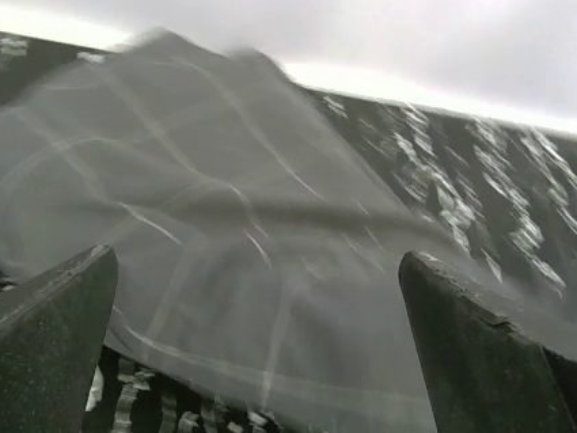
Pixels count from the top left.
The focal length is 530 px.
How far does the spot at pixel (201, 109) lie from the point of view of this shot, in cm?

It's about 56.9 centimetres away.

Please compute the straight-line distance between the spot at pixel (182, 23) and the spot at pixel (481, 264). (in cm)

The distance is about 47.3 centimetres.

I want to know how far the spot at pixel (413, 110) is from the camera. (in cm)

About 79.0 centimetres from the camera.

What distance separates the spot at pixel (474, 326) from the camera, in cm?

Its depth is about 11.0 centimetres.

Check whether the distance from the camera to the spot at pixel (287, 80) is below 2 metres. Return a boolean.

True

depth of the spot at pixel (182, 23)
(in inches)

Estimated at 25.6 inches.

